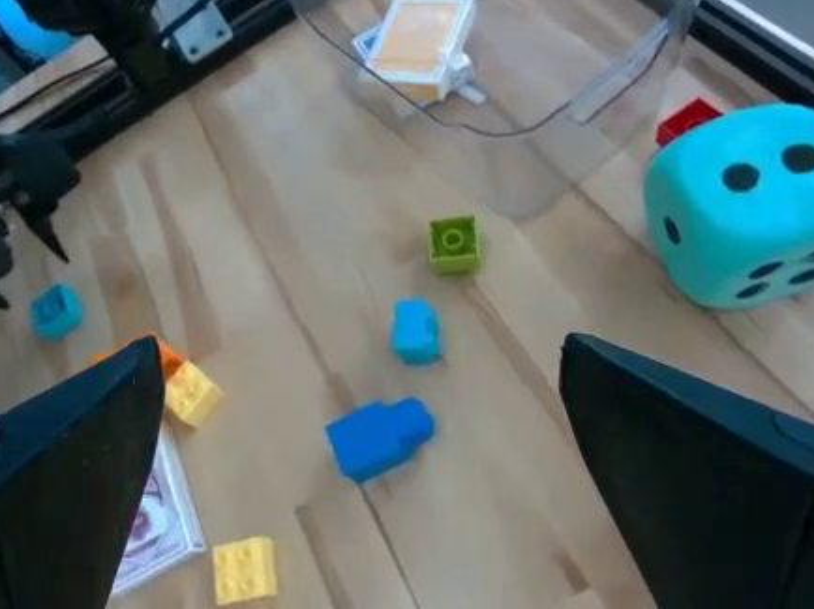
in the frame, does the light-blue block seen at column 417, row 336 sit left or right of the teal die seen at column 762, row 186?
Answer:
Left.
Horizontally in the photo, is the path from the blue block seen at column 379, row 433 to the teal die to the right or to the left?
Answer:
Right.
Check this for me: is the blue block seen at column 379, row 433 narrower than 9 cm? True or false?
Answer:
True.
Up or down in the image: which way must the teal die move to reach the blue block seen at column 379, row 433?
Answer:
Down.
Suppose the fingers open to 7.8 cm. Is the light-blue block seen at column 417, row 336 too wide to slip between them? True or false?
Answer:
False.
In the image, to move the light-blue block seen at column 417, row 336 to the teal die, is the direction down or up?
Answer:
Up.
